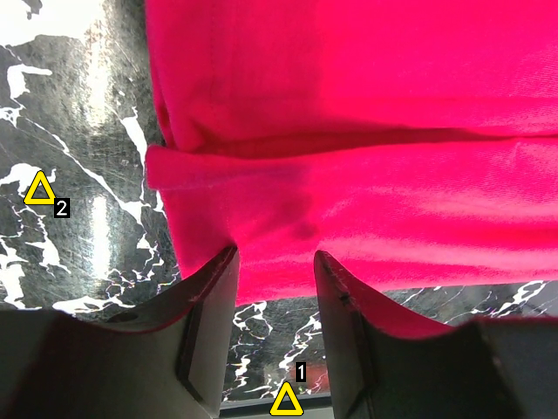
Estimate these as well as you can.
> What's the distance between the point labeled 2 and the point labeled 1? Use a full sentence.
The point labeled 1 lies at a distance from the point labeled 2 of about 11.3 inches.
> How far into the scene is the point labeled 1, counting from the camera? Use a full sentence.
Looking through the camera, the point labeled 1 is about 12.5 inches away.
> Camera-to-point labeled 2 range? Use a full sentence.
Seen from the camera, the point labeled 2 lies at a depth of 4.5 inches.
